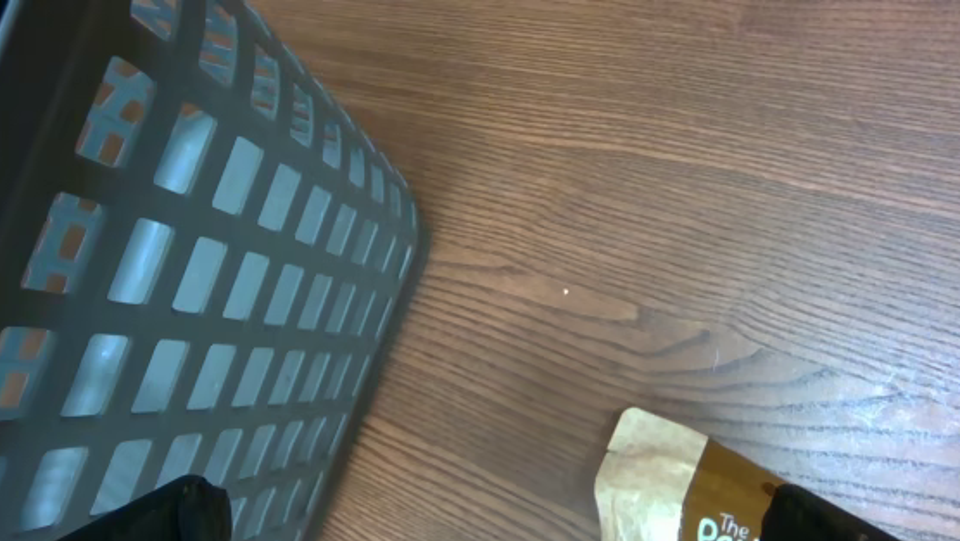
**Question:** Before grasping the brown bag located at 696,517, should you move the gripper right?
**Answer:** Yes.

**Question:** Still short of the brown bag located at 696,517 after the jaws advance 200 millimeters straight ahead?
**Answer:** No.

